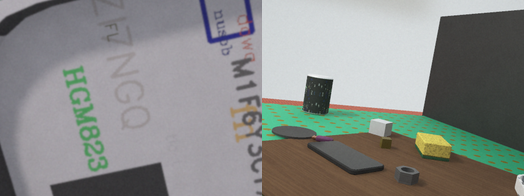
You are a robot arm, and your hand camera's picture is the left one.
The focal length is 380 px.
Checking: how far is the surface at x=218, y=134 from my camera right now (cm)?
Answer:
It's about 13.5 centimetres away.
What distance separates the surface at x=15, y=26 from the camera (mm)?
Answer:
Estimated at 133 millimetres.
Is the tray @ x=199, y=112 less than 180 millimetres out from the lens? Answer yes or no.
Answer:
yes
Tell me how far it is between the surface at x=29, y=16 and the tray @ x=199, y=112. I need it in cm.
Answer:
Around 6.8 centimetres, point to point.
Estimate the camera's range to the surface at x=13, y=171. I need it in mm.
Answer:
Roughly 144 millimetres.
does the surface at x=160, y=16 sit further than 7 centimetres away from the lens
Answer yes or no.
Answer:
yes
